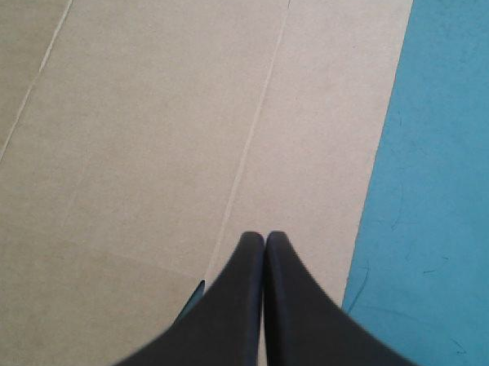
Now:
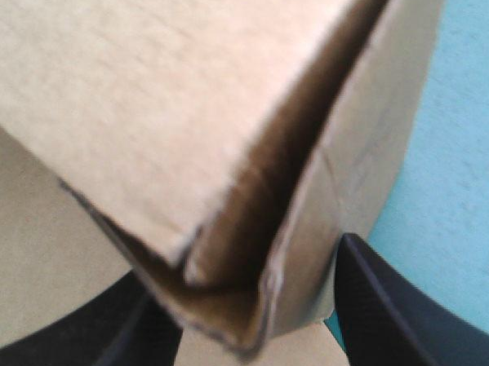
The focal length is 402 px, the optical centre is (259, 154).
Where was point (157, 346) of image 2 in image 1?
on the gripper
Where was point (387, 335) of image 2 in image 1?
on the gripper
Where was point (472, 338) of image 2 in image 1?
on the gripper
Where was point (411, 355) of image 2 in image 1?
on the gripper
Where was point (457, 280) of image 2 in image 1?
[461, 78]
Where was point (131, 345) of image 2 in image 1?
on the gripper
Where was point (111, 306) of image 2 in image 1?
on the gripper
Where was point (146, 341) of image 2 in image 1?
on the gripper
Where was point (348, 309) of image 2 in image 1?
on the gripper
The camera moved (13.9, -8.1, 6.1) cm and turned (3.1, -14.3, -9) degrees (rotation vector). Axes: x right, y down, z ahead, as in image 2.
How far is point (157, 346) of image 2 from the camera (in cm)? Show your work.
Same point in image 1: it moves with the camera, so can't triangulate
Estimated depth ≈ 8.7 cm
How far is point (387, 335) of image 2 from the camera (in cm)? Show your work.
Same point in image 1: it moves with the camera, so can't triangulate
Estimated depth ≈ 7.8 cm
